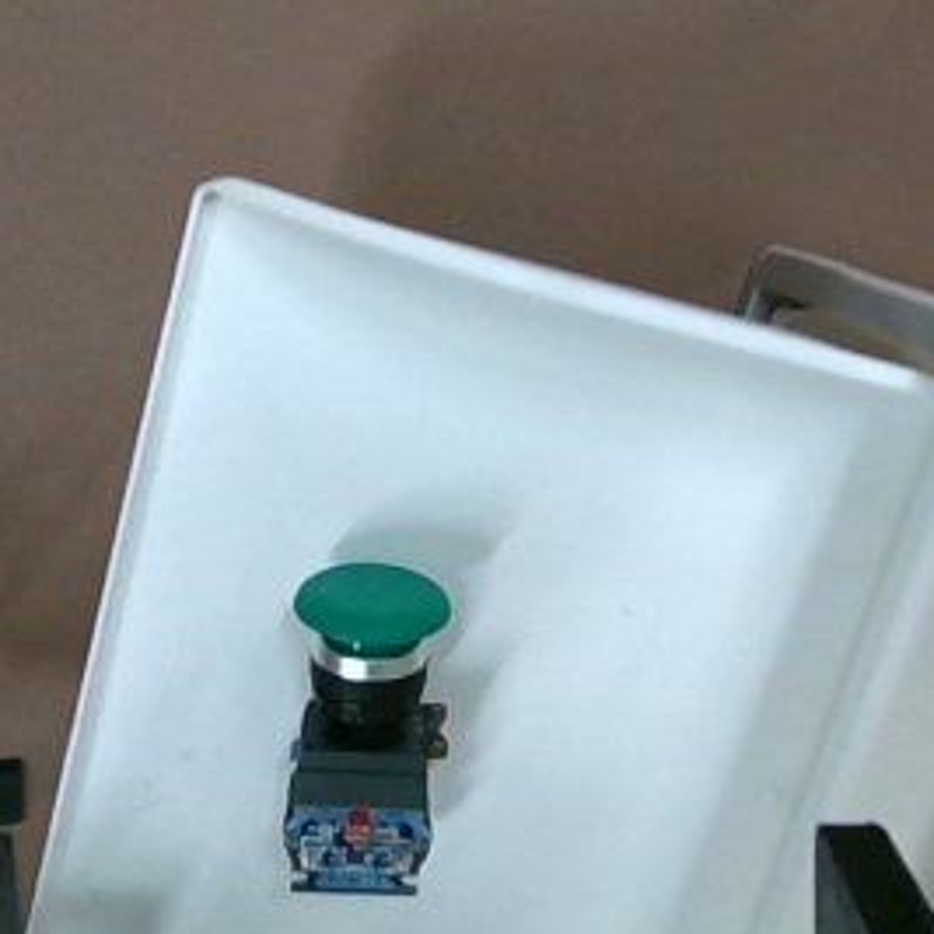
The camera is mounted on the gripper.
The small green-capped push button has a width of 0.037m.
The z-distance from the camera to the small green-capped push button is 0.329m.
